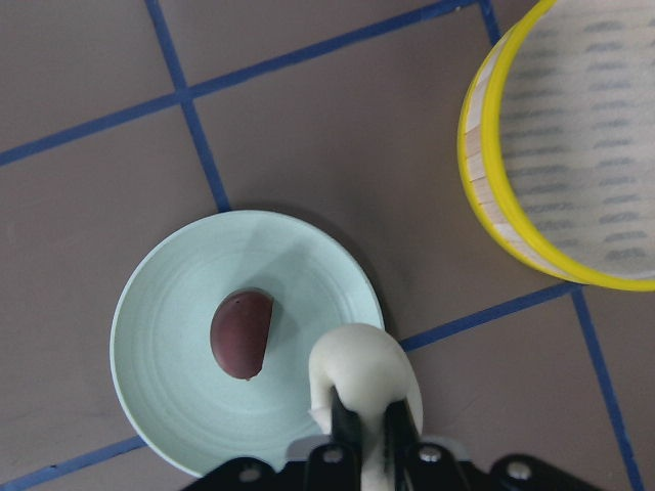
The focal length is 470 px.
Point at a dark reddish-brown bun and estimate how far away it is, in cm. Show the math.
Position in the image: (243, 331)
Endpoints: (230, 375), (248, 289)
Span in pixels = sqrt((248 - 230)^2 + (375 - 289)^2) = 88 px
True span ≈ 6.1 cm
Depth = focal length * true span / span in pixels = 470 * 6.1 / 88 = 32.6 cm
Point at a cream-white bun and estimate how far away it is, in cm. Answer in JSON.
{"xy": [360, 373], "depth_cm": 15.2}
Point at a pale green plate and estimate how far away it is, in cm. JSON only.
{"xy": [165, 389], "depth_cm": 35.9}
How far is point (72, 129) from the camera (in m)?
0.36
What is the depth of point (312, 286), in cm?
36.5
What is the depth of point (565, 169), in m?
0.34
